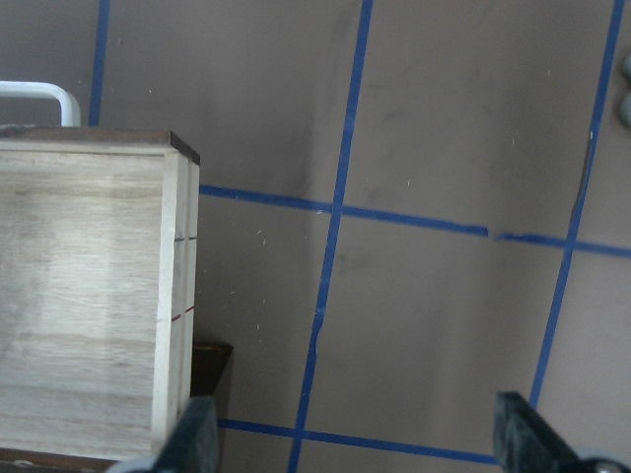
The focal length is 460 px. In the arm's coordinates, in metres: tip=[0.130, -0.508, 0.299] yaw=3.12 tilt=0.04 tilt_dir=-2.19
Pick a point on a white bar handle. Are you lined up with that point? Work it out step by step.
White bar handle: at (10, 88)
Where the gripper would land: (325, 275)
Gap right in the image ≈ -0.211 m
Gap up in the image ≈ 0.152 m
Image right, in the arm's axes = (cos(yaw), sin(yaw)) = (cos(3.12), sin(3.12)) = (-1.000, 0.022)
Image up, in the arm's axes = (-sin(yaw), cos(yaw)) = (-0.022, -1.000)
Move = gap right * image right + gap up * image up = -0.211 * (-1.000, 0.022) + 0.152 * (-0.022, -1.000) = (0.208, -0.157) m
Goal = tip + move = (0.130, -0.508) + (0.208, -0.157) = (0.338, -0.665) m
Length of the move = sqrt(0.208^2 + (-0.157)^2) = 0.261 m
Lined up (within 0.02 m)? 0.261 >= 0.02, so no
